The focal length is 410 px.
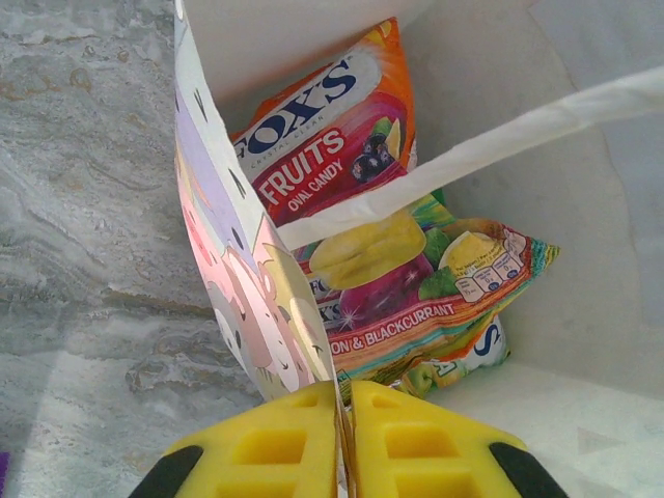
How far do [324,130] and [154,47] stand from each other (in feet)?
0.71

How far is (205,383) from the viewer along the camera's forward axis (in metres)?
0.31

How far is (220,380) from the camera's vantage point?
1.034 ft

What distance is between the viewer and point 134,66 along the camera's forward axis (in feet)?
0.97

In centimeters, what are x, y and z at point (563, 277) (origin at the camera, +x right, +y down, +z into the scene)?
(11.5, 1.4, 20.5)

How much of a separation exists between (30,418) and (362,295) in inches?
9.86

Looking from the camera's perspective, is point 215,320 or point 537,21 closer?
point 537,21

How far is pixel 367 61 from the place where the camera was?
160 mm

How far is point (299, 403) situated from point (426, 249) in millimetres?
104

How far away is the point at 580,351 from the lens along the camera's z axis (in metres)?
0.20

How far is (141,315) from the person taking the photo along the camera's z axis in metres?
0.29

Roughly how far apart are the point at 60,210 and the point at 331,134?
0.715ft

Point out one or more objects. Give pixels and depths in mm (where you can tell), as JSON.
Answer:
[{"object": "printed paper bag", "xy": [223, 239]}, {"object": "orange packet", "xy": [332, 125], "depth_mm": 163}, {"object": "blackcurrant packet", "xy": [415, 280], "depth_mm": 168}]

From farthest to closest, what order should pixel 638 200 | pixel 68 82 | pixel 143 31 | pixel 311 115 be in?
pixel 143 31 → pixel 68 82 → pixel 638 200 → pixel 311 115

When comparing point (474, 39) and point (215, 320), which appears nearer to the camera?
point (474, 39)

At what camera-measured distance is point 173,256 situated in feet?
1.00

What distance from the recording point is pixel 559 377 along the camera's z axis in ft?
0.67

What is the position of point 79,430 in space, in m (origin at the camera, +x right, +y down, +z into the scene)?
(-0.176, 0.123, 0.275)
